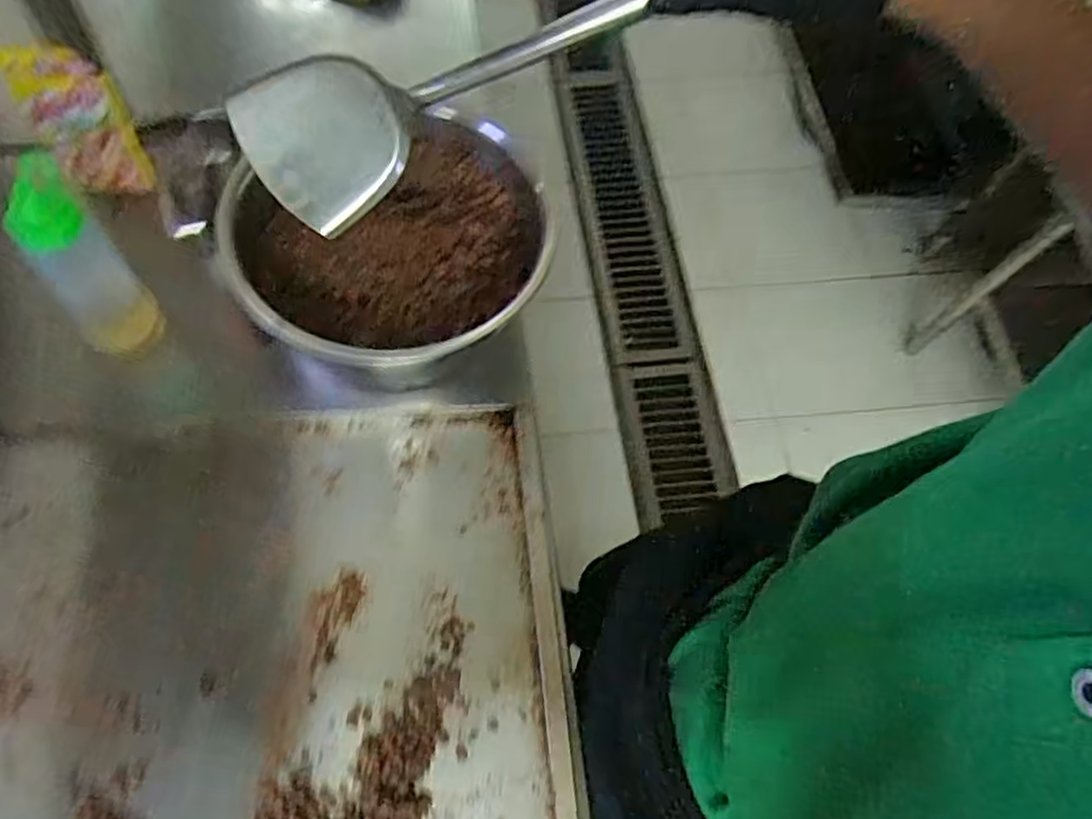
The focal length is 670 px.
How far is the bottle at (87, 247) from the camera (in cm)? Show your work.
Edge pixels: (13, 166), (147, 349)
True span ~ 23.8 cm
Span in pixels = sqrt((147 - 13)**2 + (349 - 166)**2) = 227 px
Depth = focal length * true span / span in pixels = 670 * 23.8 / 227 = 70.2 cm
